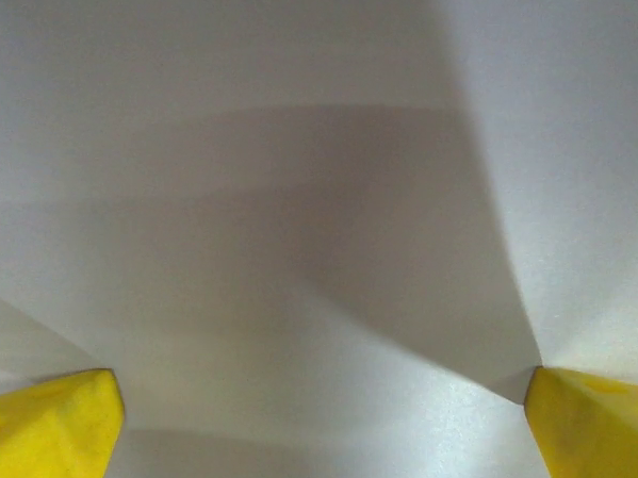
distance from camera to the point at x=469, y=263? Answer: 78 mm
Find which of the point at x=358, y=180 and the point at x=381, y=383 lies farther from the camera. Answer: the point at x=381, y=383
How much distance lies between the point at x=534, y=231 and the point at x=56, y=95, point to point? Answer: 84 mm
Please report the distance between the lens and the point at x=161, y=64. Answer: 64 mm
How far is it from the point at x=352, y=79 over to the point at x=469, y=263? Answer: 40 mm
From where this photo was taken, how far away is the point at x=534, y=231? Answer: 75 mm
